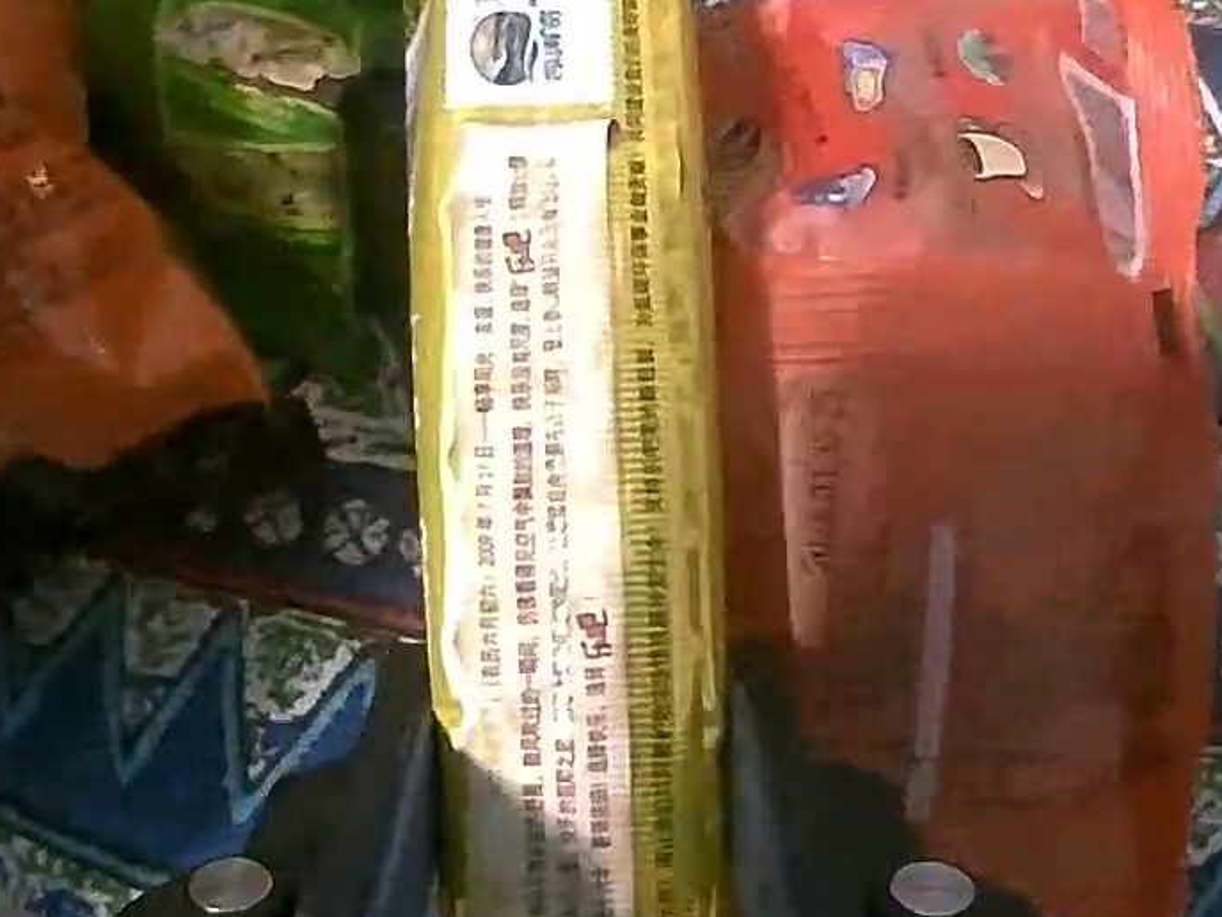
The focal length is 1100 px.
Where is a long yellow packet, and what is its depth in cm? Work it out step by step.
Pixel: (565, 388)
Opposite edges: (432, 666), (722, 660)
Size in pixels = sqrt((722 - 432)**2 + (666 - 660)**2) = 290 px
True size ~ 2.8 cm
Distance from the camera = focal length * true size / size in pixels = 1100 * 2.8 / 290 = 10.6 cm
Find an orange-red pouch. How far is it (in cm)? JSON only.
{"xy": [970, 427], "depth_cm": 12.9}
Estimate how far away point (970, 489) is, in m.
0.128
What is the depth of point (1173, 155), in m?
0.139
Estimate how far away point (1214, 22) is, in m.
0.167
